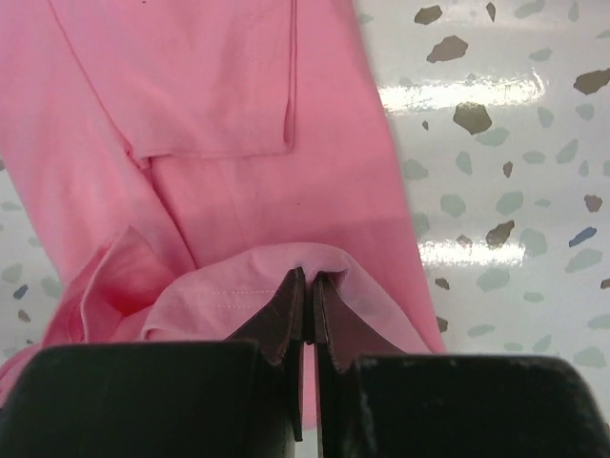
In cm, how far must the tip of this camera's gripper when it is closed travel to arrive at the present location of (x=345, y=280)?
1.9

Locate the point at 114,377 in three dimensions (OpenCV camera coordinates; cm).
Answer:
(-1.7, 1.2, 3.2)

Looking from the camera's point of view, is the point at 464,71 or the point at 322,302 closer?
the point at 322,302

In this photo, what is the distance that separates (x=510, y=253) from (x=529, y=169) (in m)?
0.050

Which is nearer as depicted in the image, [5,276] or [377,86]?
[377,86]

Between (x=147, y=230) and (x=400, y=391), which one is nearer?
(x=400, y=391)

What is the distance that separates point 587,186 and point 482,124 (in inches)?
2.71

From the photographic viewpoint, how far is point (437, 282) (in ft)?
0.762

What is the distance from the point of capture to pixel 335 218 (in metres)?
0.227

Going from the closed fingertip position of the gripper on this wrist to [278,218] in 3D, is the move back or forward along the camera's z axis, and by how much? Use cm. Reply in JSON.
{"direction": "forward", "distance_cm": 8.3}

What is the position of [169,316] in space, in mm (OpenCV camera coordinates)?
(-71, 40, 184)

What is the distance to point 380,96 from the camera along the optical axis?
0.208 m

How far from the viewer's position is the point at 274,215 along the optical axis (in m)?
0.232

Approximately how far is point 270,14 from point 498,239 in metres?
0.182

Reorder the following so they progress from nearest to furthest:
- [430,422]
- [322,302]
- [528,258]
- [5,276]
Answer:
1. [430,422]
2. [322,302]
3. [528,258]
4. [5,276]

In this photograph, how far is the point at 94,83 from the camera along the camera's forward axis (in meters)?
0.224

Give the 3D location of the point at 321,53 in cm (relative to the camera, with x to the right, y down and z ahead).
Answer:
(0.5, -10.0, 20.5)

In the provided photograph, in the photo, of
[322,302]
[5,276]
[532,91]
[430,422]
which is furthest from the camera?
[5,276]

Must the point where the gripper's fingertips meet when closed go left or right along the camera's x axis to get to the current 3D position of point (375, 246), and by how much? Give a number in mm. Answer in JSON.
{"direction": "right", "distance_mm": 39}

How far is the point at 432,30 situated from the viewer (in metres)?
0.196

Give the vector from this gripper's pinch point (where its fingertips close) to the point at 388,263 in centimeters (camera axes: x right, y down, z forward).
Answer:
(4.7, -0.1, 7.6)

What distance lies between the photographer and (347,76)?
8.14 inches

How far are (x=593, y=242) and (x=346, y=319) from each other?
0.198m

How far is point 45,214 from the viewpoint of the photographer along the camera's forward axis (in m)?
0.252

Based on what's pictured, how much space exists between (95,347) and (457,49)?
0.718 feet

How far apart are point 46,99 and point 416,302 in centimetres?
26.1

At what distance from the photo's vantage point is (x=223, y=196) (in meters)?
0.233
